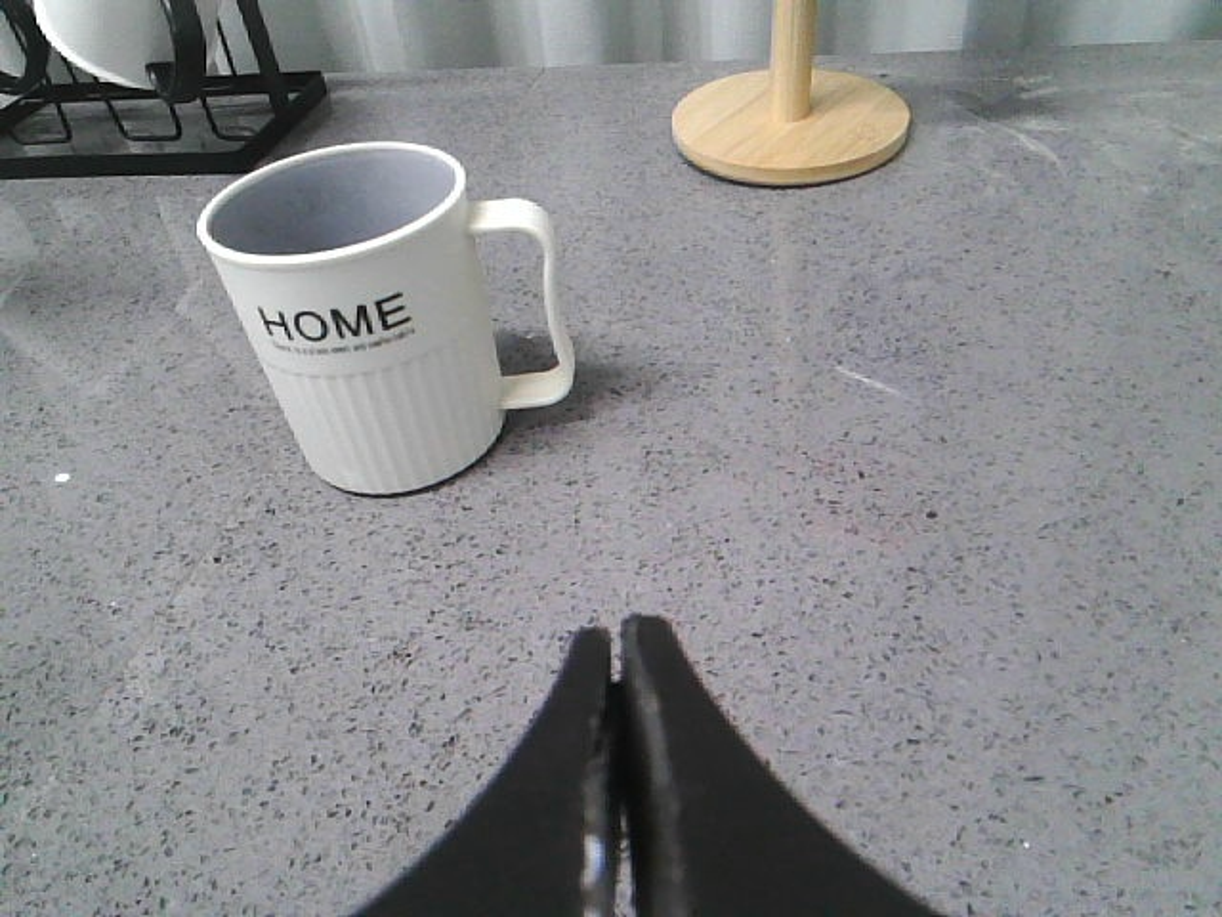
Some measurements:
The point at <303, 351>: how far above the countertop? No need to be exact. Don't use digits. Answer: Six centimetres.
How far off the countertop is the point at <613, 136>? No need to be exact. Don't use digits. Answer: Zero centimetres.
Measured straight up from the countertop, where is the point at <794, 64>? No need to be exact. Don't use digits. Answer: Four centimetres.
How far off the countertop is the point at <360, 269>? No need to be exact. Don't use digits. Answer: Nine centimetres.
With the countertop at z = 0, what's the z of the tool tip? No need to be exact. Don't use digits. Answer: Twelve centimetres.
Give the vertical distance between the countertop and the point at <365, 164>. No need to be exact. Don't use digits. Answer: Nine centimetres.
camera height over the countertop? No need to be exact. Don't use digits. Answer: Twenty-two centimetres.
